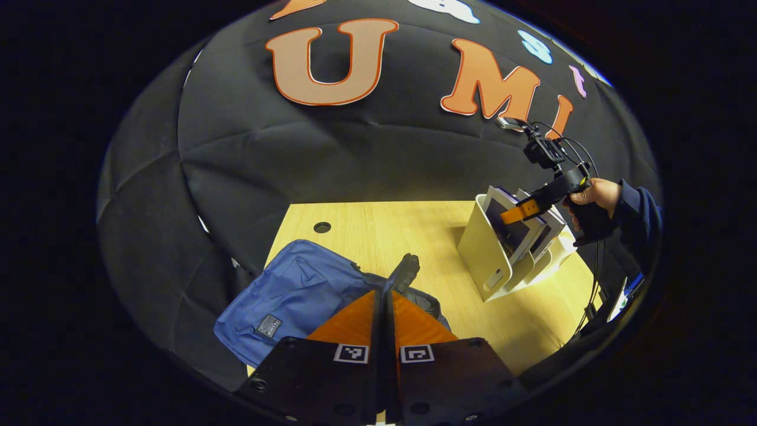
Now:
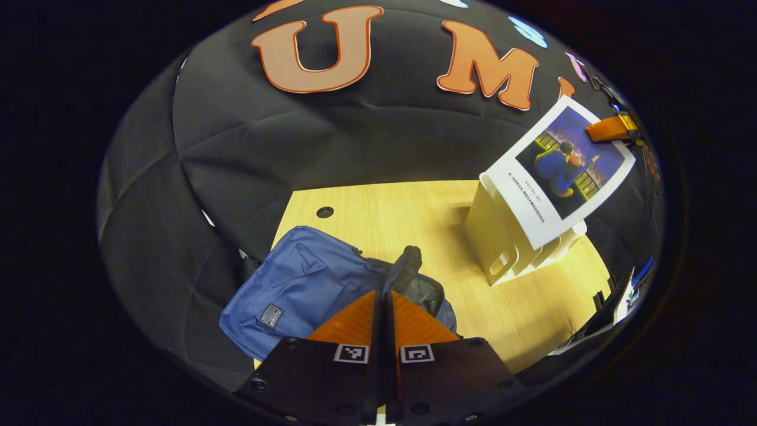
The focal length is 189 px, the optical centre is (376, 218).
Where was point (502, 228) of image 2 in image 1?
[496, 246]
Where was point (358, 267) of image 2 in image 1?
[356, 281]
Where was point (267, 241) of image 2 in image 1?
[262, 252]
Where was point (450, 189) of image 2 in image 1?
[446, 209]
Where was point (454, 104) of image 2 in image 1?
[455, 125]
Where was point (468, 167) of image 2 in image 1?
[464, 188]
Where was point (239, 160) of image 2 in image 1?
[240, 167]
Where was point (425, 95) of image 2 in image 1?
[428, 115]
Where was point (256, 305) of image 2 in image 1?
[253, 315]
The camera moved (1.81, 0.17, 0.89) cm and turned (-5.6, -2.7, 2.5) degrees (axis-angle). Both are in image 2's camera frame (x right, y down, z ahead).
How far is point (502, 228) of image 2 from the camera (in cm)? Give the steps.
Same point in image 1: (496, 246)
Lens distortion: too large to triangulate
Depth by eye ~ 32.9 cm
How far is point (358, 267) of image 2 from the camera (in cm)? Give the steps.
Same point in image 1: (356, 281)
Lens distortion: too large to triangulate
Depth by eye ~ 34.1 cm
